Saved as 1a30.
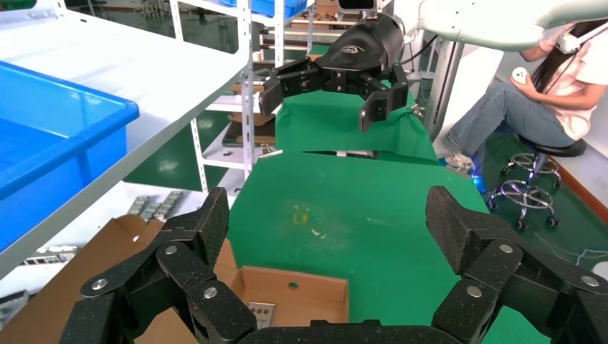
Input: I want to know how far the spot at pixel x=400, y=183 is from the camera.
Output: Approximately 0.821 meters
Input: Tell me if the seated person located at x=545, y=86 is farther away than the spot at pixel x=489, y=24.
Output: Yes
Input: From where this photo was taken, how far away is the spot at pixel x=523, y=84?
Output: Approximately 1.584 meters
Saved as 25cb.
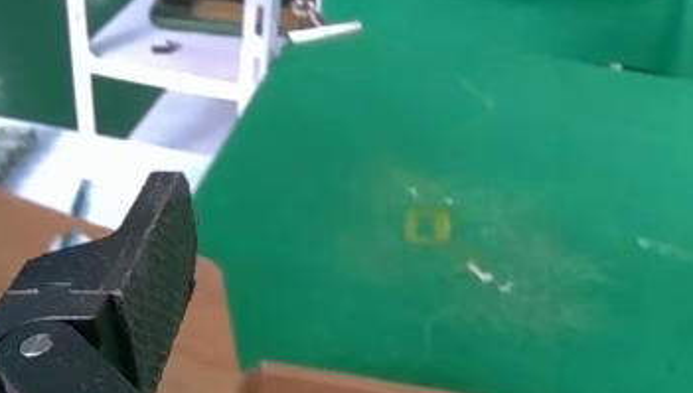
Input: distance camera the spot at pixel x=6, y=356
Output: Approximately 0.109 meters
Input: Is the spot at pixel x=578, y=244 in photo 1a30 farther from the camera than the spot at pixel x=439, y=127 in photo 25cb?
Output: Yes
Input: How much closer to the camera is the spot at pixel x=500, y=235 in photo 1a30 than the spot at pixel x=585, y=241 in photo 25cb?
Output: 0.479 meters
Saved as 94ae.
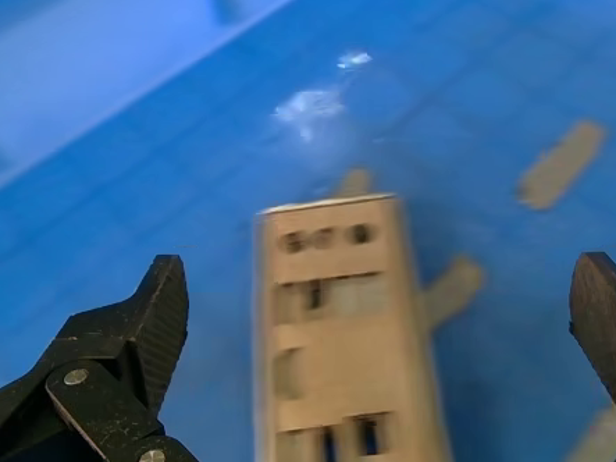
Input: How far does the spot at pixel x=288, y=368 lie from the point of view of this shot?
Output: Approximately 0.170 meters
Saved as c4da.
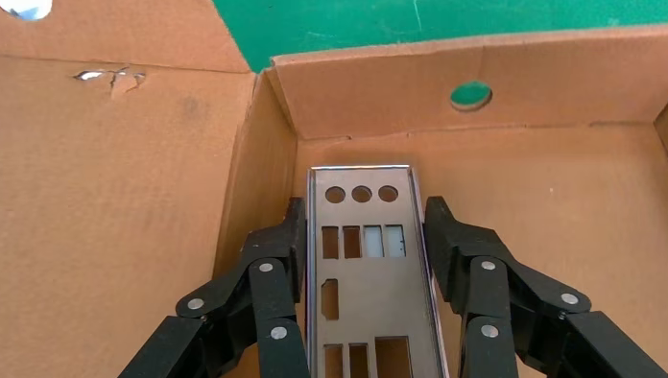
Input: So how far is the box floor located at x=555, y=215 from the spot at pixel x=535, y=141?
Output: Approximately 0.039 meters
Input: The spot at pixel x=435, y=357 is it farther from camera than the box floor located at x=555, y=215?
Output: No
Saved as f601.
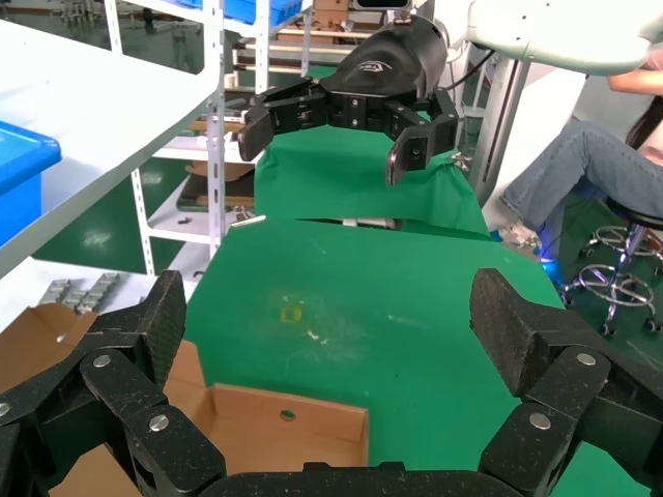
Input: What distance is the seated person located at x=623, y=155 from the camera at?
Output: Approximately 1.682 meters
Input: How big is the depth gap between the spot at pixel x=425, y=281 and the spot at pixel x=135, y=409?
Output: Approximately 0.702 meters
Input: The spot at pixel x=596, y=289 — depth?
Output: Approximately 2.209 meters
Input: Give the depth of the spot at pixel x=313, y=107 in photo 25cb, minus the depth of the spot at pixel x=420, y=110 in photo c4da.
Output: 0.504 meters
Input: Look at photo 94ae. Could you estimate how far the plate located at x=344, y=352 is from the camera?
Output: Approximately 0.169 meters
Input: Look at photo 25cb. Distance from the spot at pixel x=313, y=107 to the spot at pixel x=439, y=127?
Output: Approximately 0.104 meters
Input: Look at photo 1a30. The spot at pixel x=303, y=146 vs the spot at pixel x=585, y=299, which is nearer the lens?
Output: The spot at pixel x=585, y=299
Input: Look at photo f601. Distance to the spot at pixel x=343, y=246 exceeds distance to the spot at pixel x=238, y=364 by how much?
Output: Approximately 0.265 meters
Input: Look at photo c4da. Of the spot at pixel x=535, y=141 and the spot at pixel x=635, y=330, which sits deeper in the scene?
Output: The spot at pixel x=535, y=141
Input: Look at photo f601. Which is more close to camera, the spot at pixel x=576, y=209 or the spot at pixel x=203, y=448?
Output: The spot at pixel x=203, y=448
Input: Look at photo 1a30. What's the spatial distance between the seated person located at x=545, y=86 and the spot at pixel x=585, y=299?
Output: Approximately 2.039 meters
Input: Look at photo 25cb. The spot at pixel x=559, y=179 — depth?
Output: Approximately 0.651 meters
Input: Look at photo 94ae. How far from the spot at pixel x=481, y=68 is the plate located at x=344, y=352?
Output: Approximately 0.148 meters
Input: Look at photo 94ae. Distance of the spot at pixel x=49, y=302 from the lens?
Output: Approximately 0.215 meters
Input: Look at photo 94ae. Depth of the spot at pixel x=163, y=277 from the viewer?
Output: Approximately 0.143 meters
